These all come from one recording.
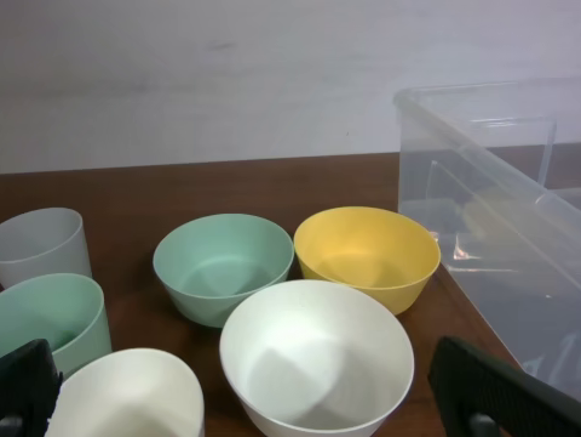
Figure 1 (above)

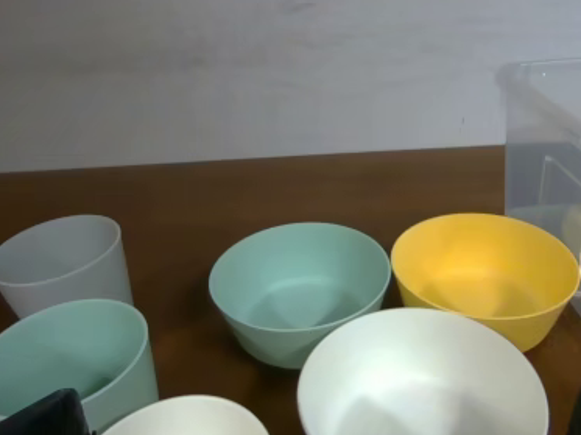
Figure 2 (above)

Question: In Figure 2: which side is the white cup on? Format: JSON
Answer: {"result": "left"}

